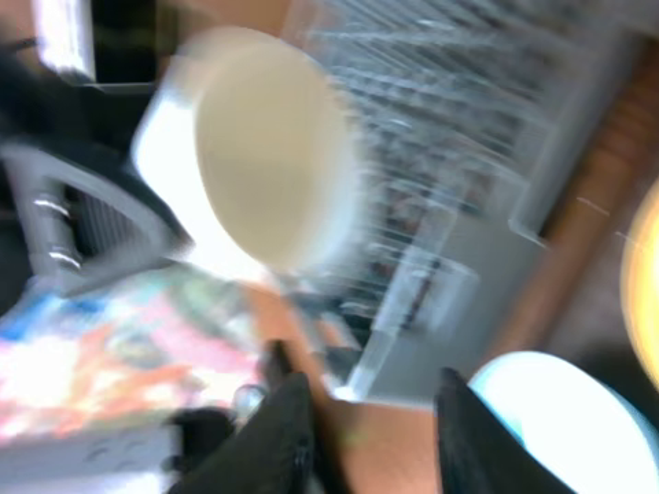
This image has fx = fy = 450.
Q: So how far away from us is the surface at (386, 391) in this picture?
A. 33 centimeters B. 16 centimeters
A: A
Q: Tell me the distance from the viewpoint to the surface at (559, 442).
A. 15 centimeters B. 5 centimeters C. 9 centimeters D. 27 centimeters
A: D
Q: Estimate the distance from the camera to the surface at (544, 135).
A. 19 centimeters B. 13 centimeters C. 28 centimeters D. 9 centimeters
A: C
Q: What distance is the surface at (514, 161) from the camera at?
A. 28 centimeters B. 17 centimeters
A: A
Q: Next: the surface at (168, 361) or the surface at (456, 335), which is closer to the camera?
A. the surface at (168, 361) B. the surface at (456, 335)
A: B
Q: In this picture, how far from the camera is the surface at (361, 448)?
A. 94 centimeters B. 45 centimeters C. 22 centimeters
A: B
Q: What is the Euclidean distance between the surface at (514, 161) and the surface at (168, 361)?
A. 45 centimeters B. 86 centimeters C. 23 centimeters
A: B
